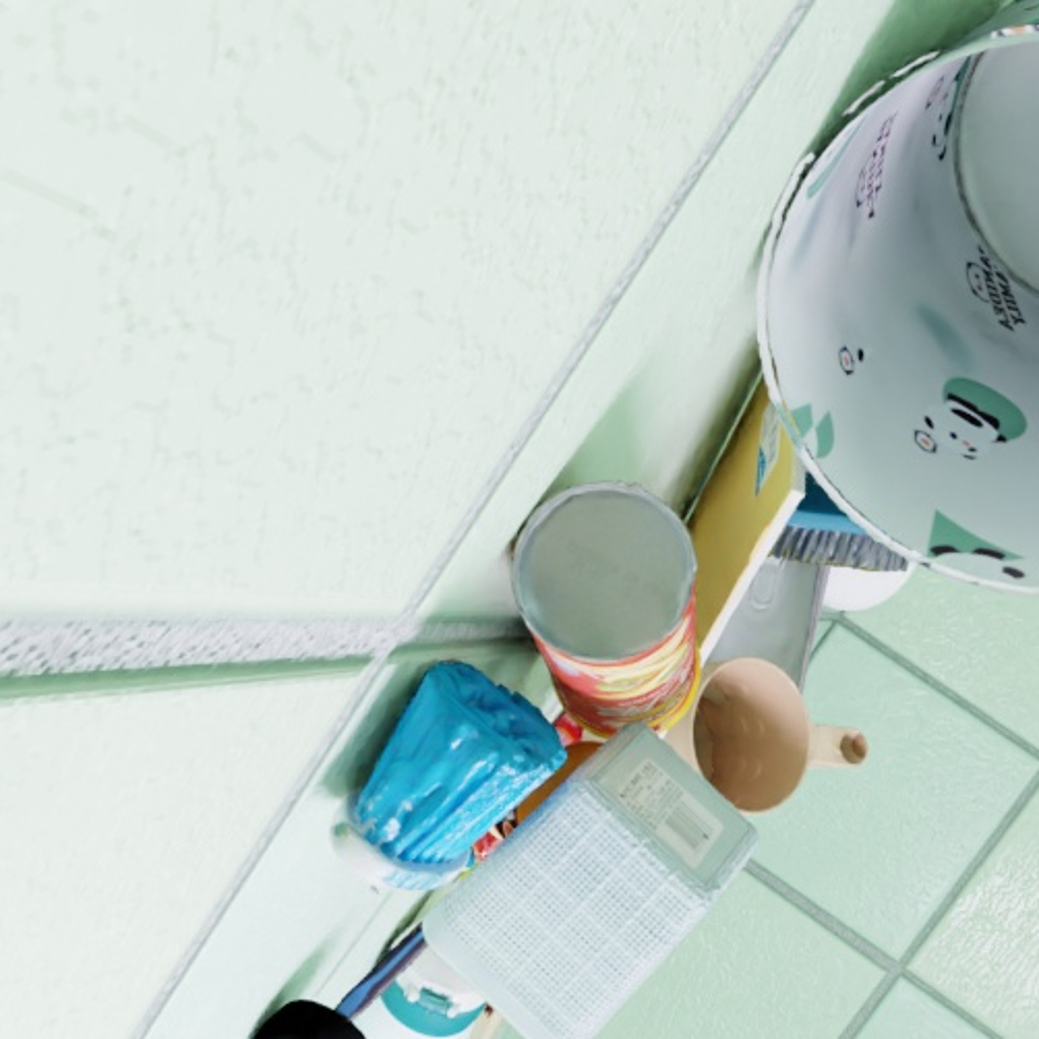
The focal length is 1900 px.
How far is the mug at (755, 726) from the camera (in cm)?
105.2
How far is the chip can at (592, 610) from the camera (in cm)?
80.0
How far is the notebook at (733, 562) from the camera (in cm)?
94.2
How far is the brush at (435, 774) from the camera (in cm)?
80.8
